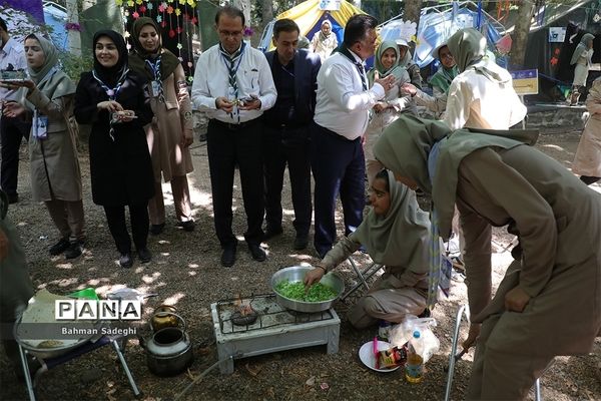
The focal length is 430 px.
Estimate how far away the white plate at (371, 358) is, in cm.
286.1
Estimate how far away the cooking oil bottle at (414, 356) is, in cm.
268.9
